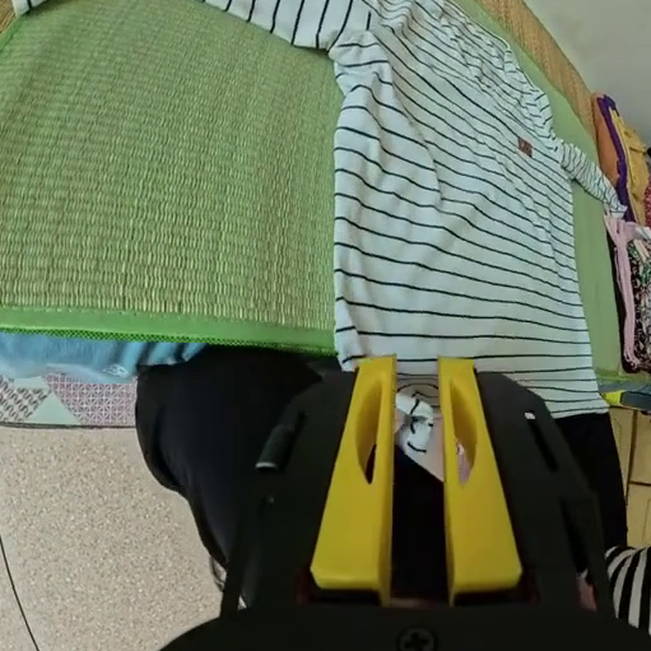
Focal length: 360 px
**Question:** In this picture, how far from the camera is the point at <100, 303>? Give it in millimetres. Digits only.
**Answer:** 242

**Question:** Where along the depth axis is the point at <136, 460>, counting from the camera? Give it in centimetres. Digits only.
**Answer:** 85.4

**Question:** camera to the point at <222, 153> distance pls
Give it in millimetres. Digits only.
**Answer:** 310

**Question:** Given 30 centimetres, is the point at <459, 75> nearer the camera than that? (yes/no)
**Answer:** No

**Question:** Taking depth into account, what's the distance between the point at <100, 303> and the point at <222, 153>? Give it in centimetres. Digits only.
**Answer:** 16.4

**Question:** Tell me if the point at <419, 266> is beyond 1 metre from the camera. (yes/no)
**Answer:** No

